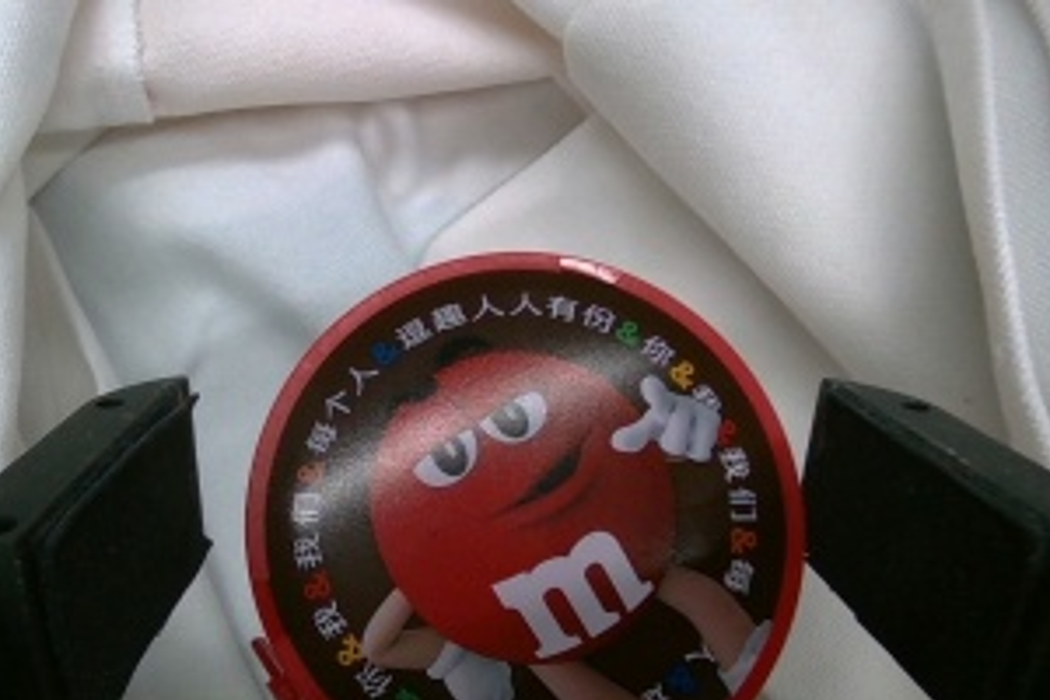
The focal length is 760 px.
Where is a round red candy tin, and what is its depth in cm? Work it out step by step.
Pixel: (526, 505)
Opposite edges: (250, 533), (799, 533)
Size in the image = 799 - 250 = 549 px
Actual size ≈ 6.2 cm
Distance from the camera = focal length · actual size / size in the image = 760 · 6.2 / 549 = 8.6 cm
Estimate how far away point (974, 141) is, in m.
0.119
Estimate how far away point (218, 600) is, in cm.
16.5
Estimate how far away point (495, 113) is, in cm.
17.6
